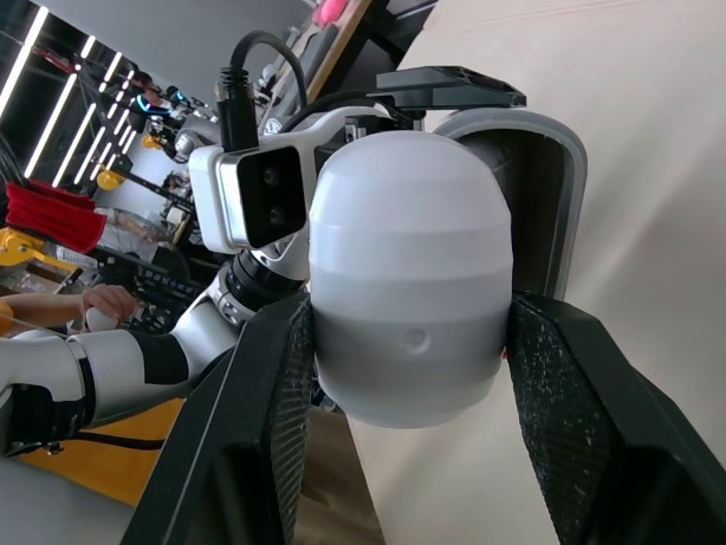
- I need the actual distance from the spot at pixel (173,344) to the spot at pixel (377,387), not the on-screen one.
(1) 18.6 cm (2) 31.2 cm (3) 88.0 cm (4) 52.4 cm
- (2) 31.2 cm
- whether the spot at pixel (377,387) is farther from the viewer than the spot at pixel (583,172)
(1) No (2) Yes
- (1) No
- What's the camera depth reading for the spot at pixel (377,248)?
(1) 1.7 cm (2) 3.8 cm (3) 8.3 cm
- (3) 8.3 cm
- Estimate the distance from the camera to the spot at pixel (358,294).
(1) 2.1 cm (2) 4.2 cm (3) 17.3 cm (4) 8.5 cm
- (4) 8.5 cm
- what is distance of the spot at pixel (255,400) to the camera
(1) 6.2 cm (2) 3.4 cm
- (1) 6.2 cm
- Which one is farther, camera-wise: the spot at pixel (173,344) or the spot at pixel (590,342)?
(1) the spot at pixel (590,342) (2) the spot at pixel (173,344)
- (2) the spot at pixel (173,344)
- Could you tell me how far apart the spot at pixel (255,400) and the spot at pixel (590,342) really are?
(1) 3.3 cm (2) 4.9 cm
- (2) 4.9 cm
